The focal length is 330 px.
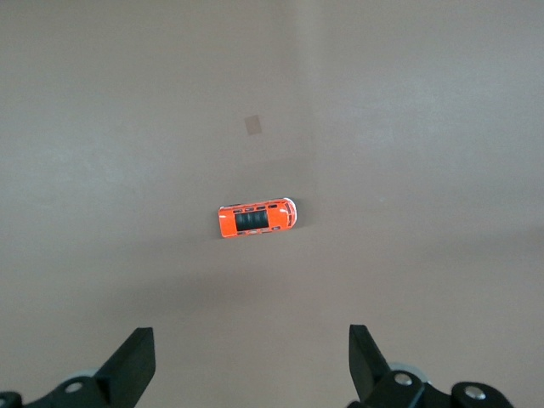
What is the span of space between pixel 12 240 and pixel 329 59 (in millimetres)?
632

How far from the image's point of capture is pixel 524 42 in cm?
50.3

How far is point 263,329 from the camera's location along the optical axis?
579mm

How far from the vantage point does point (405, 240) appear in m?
0.55

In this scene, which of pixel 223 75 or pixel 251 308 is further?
pixel 251 308

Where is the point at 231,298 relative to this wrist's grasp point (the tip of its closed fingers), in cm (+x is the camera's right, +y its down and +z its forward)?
(-6.5, 9.7, 41.2)

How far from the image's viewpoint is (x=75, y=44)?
539 millimetres

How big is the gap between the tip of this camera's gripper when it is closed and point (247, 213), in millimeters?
351

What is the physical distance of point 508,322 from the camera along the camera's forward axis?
55.5 centimetres

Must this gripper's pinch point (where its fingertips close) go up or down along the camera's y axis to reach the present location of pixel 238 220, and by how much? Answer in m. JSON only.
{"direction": "up", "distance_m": 0.042}

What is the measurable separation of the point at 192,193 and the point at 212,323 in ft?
0.76

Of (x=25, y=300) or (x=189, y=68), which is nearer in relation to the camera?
(x=189, y=68)

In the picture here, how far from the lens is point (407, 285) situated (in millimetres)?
557

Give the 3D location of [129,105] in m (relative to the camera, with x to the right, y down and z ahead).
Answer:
(-0.242, -0.170, 0.547)

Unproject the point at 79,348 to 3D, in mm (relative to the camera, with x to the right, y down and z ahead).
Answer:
(-360, 260, 602)

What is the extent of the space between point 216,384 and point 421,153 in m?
0.54

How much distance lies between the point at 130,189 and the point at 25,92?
9.44 inches

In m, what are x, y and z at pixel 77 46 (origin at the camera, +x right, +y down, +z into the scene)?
(-0.326, -0.267, 0.540)

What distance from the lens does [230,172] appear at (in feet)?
1.81

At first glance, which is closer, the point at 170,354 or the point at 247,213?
the point at 247,213

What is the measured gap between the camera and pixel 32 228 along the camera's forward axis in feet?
1.90

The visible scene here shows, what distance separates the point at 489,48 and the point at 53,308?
0.86m

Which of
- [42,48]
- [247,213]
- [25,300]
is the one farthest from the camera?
[25,300]

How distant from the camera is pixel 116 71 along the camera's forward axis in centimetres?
54.1

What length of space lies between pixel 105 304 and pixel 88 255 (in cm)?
9.4

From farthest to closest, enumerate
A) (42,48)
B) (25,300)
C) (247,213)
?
(25,300) → (42,48) → (247,213)

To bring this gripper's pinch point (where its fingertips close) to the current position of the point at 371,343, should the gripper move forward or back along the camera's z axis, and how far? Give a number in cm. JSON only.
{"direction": "back", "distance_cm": 3.5}
